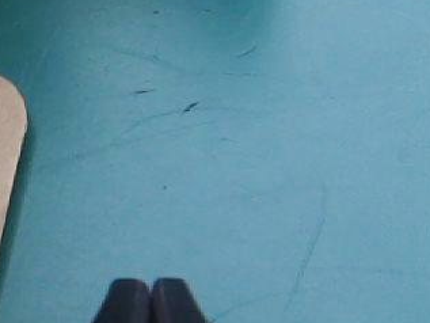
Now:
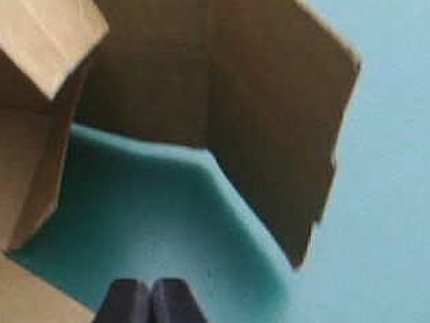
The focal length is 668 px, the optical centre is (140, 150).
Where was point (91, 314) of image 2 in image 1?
out of view
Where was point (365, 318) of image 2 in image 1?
[388, 28]
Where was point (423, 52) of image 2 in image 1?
out of view
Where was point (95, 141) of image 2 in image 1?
out of view
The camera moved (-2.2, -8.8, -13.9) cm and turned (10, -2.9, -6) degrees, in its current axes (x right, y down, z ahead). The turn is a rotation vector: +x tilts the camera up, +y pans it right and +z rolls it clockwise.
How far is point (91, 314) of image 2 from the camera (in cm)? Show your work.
Match in image 1: out of view, so can't triangulate
Estimated depth ~ 38.0 cm
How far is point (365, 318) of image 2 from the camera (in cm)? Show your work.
Match in image 1: (388, 28)
Lens distortion: small
Corrected for the turn = (388, 28) rotated by (-10, 2.9, 6) degrees = (429, 173)
Disparity in y = 173 - 318 = -145 px
Pixels from centre = 173 - 150 = 23 px
Depth = (focal length * move down - pixels from centre * move ahead) / disparity = (668 * (-8.8) - 23 * (-13.9)) / (-145) = (-5878.4 - (-319.7)) / (-145) = -5558.7 / (-145) = 38.3 cm
